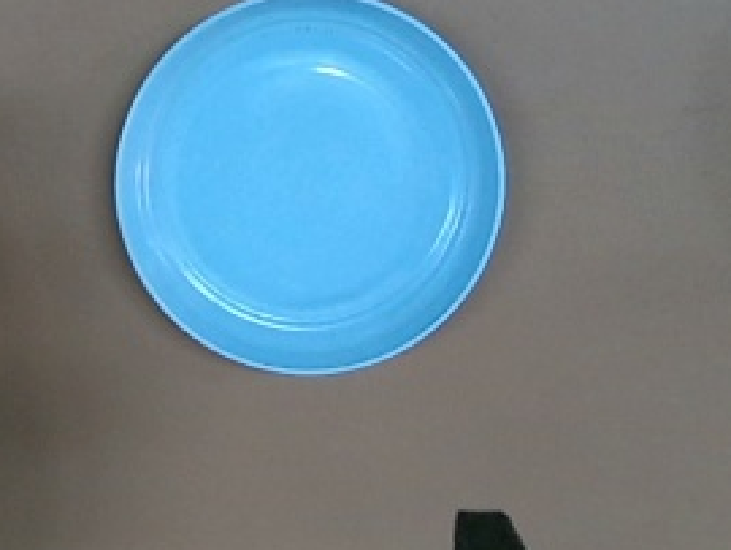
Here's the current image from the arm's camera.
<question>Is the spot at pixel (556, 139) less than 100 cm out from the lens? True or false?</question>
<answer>true</answer>
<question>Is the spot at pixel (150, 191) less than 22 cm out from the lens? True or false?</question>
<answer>false</answer>
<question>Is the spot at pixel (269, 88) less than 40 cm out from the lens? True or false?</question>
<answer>false</answer>
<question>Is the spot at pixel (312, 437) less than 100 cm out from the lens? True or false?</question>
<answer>true</answer>
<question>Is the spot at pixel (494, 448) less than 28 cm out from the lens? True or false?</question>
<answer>false</answer>
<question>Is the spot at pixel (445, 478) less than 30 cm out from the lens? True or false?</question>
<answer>false</answer>
